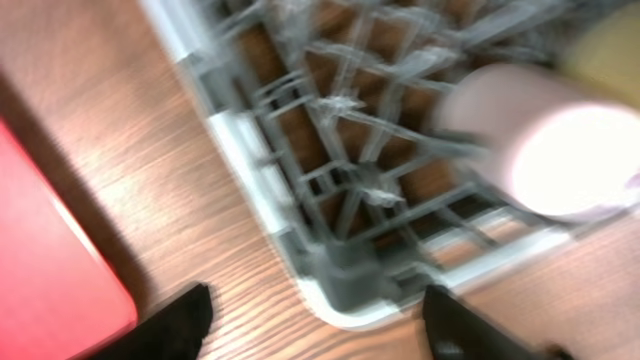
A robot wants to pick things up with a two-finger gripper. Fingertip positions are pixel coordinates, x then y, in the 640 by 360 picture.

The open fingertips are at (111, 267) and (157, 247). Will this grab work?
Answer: No

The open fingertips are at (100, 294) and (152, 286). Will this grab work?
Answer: Yes

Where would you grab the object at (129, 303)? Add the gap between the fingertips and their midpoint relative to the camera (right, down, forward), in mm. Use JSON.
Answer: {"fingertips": [[86, 262], [112, 242]], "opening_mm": 31, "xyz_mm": [-185, 62, 274]}

